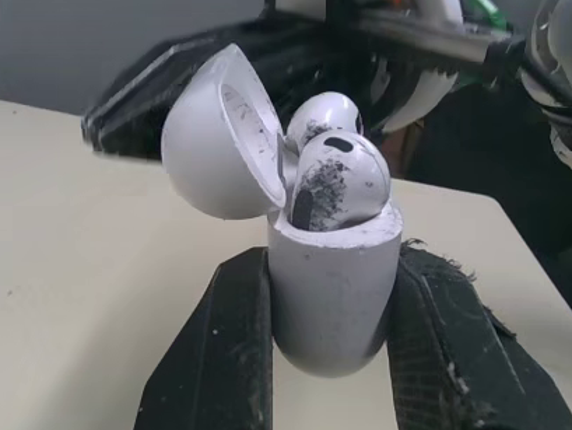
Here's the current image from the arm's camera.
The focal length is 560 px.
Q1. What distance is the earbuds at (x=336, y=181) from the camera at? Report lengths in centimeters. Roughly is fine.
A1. 8 cm.

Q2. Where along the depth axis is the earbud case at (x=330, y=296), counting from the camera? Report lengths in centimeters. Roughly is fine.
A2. 8 cm.

